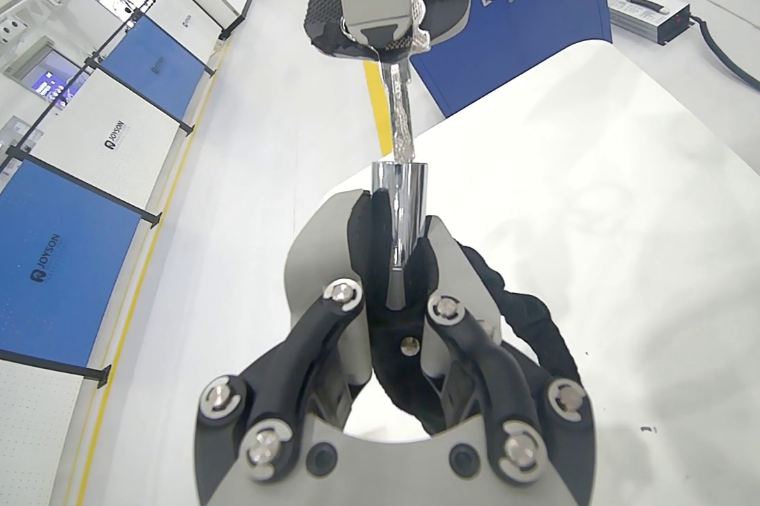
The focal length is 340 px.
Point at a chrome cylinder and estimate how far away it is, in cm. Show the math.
Pixel: (403, 182)
Endpoints: (399, 163), (399, 309)
Span in pixels = 309 - 163 = 146 px
Physical span ≈ 4.7 cm
Distance from the camera = focal length · physical span / span in pixels = 340 · 4.7 / 146 = 10.9 cm
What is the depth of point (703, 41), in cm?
102.5
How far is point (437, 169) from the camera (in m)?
0.570
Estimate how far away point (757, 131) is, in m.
0.832
